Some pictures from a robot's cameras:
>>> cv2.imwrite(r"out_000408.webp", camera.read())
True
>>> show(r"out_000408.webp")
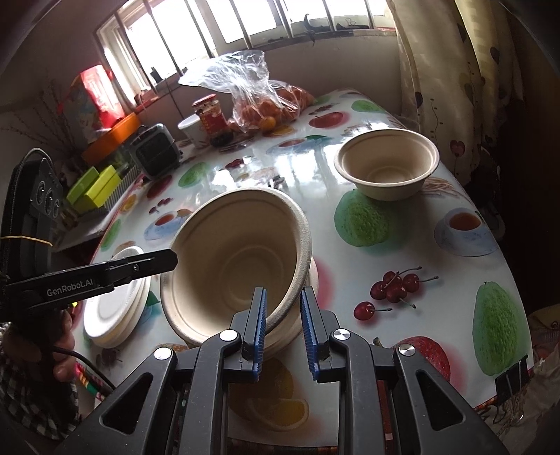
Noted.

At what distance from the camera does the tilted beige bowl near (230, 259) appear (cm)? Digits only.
20
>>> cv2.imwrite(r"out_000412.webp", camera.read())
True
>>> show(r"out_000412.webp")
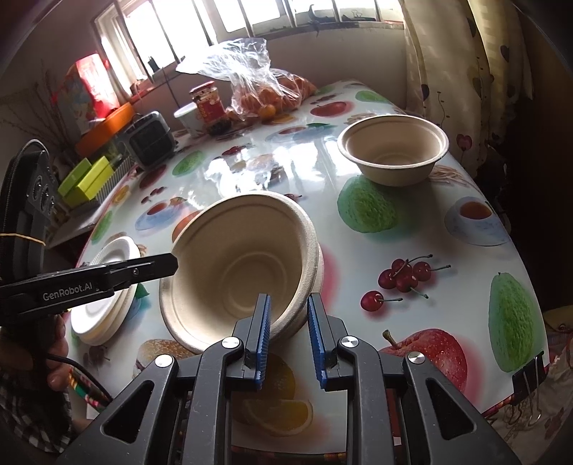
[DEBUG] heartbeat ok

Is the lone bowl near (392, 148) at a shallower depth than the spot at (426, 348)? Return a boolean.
false
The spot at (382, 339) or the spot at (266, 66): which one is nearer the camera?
spot at (382, 339)
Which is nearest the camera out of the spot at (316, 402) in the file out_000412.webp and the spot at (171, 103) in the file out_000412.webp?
spot at (316, 402) in the file out_000412.webp
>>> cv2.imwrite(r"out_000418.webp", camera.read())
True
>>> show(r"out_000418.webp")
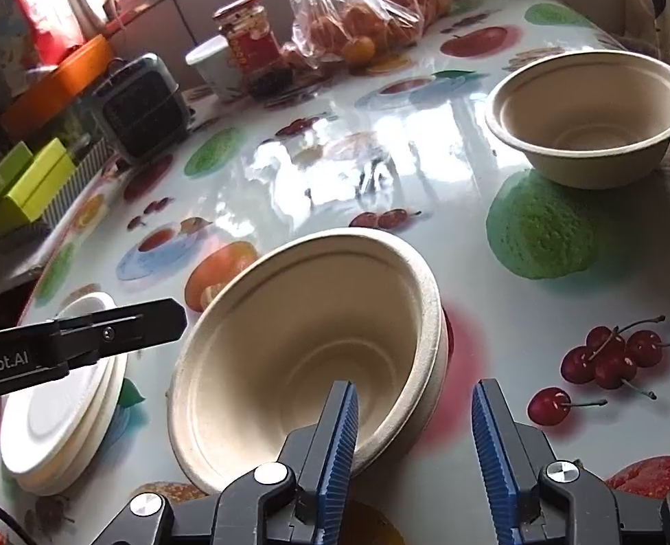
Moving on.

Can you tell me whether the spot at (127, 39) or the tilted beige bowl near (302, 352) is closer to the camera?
tilted beige bowl near (302, 352)
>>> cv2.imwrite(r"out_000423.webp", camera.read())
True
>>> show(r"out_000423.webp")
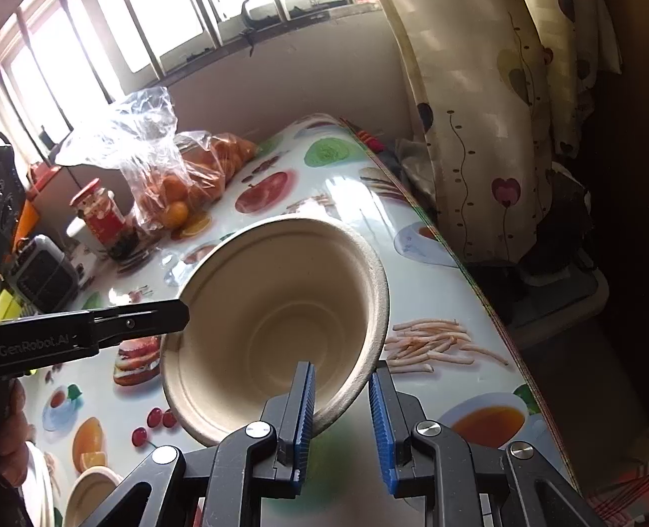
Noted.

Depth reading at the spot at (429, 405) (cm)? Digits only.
15
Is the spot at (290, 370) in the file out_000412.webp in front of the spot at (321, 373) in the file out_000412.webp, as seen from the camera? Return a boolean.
false
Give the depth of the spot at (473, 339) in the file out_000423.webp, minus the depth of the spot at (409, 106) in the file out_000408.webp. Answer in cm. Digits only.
-36
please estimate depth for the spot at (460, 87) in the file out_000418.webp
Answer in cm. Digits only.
36
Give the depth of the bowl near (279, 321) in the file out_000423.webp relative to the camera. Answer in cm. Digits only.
19
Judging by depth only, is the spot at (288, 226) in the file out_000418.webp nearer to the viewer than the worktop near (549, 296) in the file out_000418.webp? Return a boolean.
false
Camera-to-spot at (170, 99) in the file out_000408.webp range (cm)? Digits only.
64
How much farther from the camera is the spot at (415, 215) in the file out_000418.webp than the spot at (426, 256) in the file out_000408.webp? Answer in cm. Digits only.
9
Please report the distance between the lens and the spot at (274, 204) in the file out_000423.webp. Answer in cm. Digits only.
37
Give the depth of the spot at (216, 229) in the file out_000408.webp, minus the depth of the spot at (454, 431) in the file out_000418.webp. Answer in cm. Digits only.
3
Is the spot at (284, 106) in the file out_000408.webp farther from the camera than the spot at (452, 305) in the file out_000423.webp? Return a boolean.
true
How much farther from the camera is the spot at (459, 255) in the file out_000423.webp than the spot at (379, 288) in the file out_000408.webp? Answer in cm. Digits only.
26
